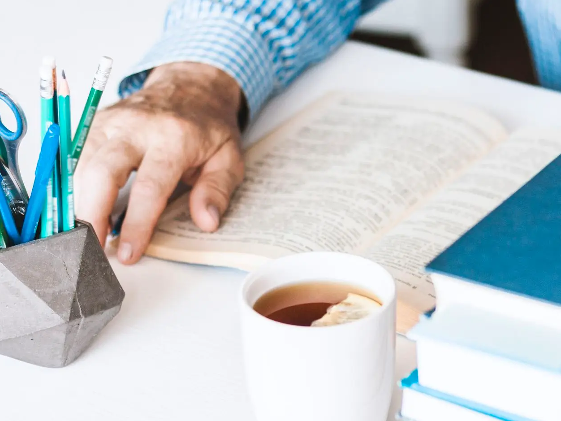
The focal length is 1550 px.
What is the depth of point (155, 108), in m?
1.096
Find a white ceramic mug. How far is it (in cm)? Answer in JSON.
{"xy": [320, 368], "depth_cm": 77.1}
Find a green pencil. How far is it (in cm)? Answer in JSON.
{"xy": [44, 126], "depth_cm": 83.5}
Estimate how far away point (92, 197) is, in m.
1.013
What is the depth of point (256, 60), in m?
1.208
